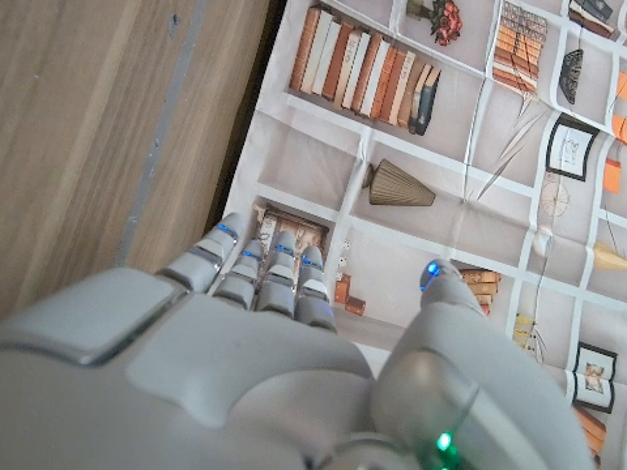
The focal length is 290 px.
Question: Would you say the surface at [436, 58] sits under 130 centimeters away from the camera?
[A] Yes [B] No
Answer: A

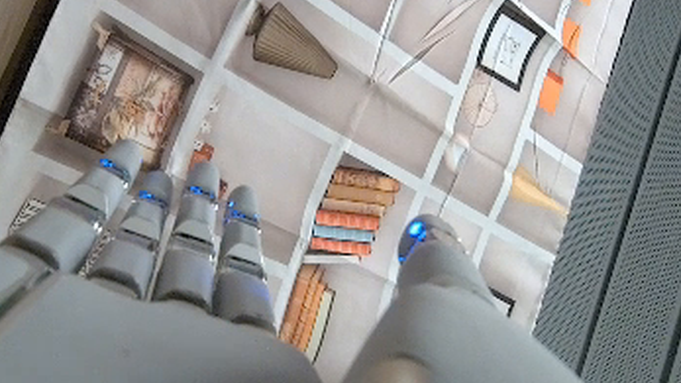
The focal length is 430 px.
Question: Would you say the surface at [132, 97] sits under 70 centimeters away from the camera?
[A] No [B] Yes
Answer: B

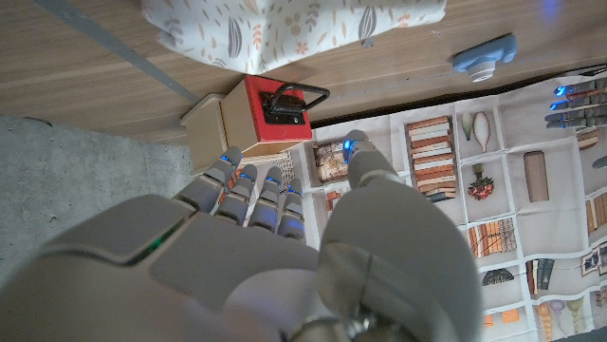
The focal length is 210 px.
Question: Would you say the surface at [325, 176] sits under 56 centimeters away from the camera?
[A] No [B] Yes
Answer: A

